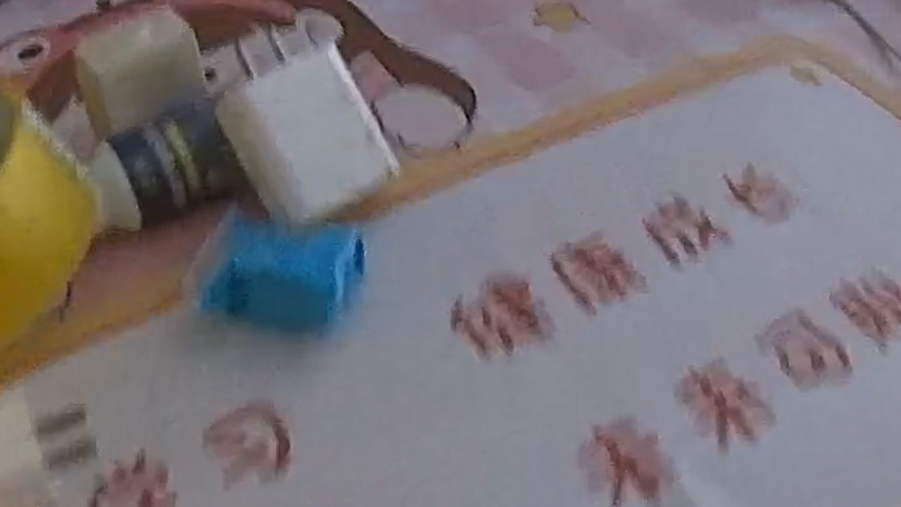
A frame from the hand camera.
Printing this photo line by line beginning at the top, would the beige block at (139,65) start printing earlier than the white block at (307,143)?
yes
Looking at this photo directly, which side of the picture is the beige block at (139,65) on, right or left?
left
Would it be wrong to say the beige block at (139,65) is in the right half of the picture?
yes
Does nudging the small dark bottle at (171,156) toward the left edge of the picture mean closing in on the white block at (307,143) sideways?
no
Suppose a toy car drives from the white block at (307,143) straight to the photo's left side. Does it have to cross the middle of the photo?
no
